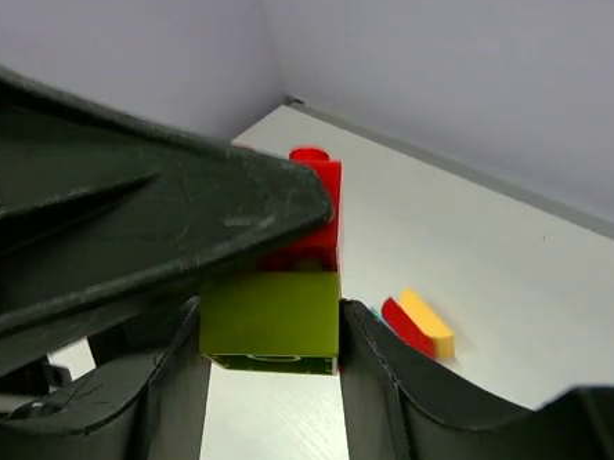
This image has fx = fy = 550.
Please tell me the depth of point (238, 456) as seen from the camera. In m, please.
about 0.444 metres
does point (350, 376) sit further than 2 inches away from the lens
yes
